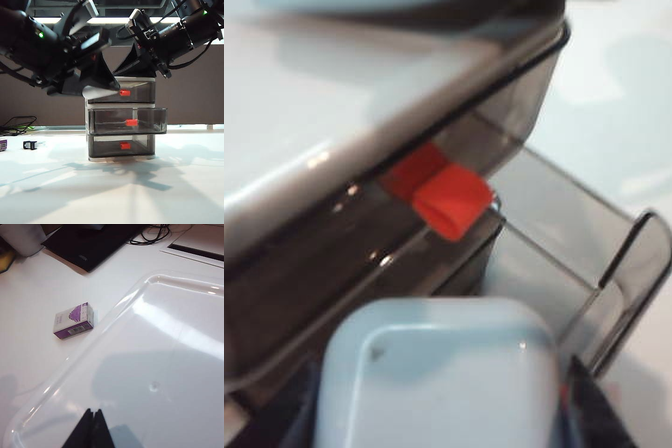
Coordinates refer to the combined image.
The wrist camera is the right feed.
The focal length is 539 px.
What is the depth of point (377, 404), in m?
0.084
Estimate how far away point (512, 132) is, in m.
0.166
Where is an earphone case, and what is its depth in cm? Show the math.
Pixel: (438, 376)
Endpoints: (320, 372), (559, 372)
Size in pixels = 559 - 320 = 239 px
Real size ≈ 3.9 cm
Depth = focal length × real size / size in pixels = 539 × 3.9 / 239 = 8.8 cm
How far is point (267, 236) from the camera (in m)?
0.090
